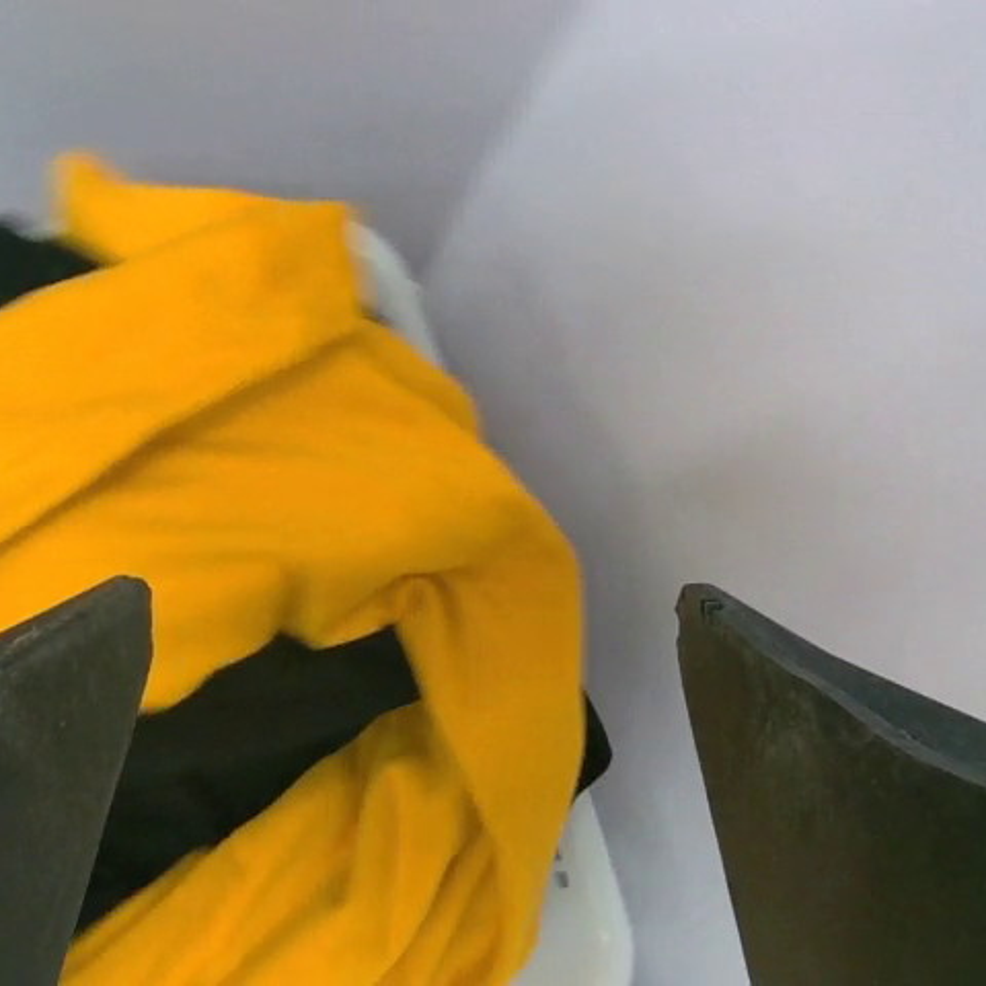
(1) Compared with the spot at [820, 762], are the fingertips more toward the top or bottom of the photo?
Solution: top
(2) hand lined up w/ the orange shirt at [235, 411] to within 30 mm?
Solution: no
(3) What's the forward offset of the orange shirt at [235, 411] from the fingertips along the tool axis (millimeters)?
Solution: 102 mm
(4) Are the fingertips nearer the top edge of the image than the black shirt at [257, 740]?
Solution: yes
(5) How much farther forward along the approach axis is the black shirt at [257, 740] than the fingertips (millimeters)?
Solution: 35 mm
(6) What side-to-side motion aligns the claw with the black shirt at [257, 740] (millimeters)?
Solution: left 52 mm
